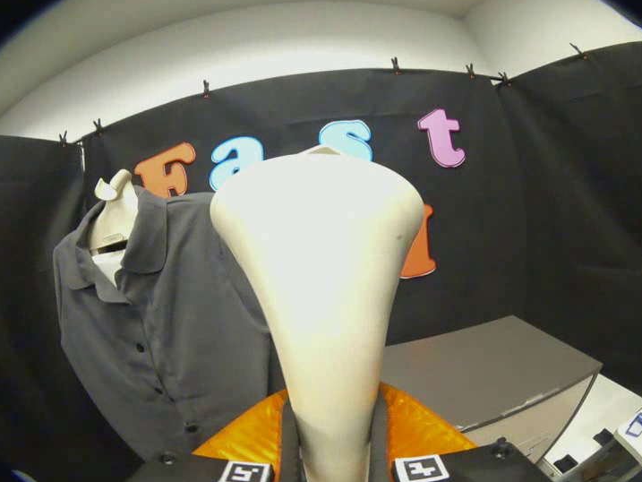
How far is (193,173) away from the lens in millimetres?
1093

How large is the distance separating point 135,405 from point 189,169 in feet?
3.294

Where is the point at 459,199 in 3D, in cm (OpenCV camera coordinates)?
(61.0, -22.3, 118.9)

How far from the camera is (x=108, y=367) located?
1.251ft

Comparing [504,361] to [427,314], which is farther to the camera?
[427,314]

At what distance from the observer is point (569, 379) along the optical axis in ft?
1.173

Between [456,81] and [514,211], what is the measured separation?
0.820 meters

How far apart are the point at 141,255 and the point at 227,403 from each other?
31.7cm

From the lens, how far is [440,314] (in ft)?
3.972

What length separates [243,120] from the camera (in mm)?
1114

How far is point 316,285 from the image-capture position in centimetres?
9.9

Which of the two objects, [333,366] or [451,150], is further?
[451,150]

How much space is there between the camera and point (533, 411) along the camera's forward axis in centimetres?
32.1

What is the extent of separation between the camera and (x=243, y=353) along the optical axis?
42.7cm

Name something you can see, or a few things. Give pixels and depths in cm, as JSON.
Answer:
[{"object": "grey bench", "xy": [496, 371], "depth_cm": 47.8}]

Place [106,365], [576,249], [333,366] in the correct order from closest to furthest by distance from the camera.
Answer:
1. [333,366]
2. [106,365]
3. [576,249]

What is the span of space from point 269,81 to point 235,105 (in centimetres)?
19.6

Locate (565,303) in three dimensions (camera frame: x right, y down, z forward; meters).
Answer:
(1.137, 0.301, 0.983)
